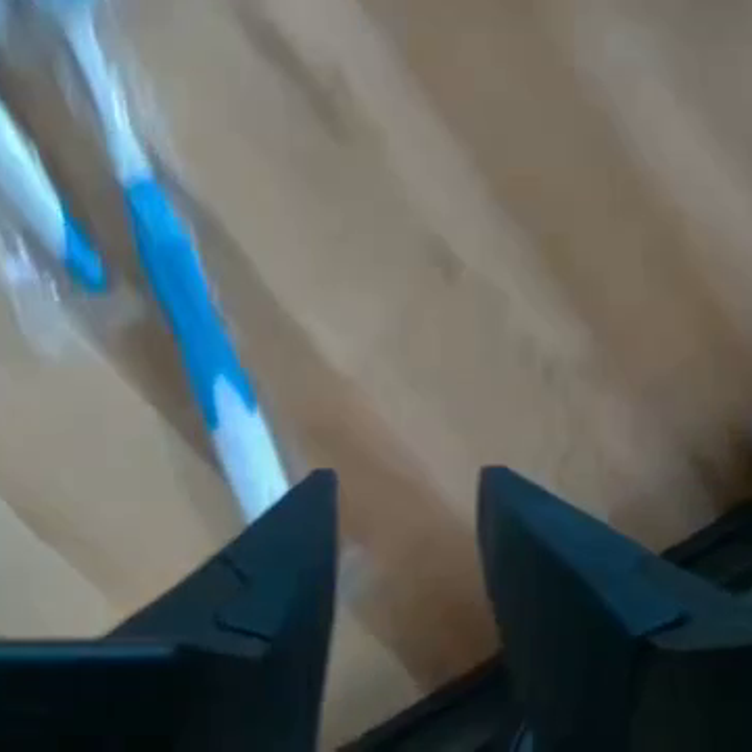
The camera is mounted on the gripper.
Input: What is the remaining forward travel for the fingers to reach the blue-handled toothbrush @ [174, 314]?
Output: approximately 6.0 centimetres
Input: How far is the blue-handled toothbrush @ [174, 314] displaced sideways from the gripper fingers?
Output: left by 5.3 centimetres
